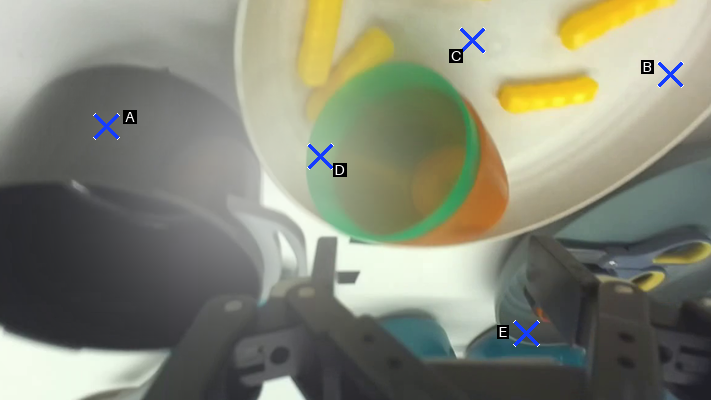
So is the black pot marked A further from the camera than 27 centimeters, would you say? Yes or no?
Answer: No
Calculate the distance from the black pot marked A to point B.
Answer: 28.4 centimeters
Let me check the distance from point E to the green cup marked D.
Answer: 34.5 centimeters
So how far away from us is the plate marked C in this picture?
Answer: 22.1 centimeters
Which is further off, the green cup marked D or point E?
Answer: Point E
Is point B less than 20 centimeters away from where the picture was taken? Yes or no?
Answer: No
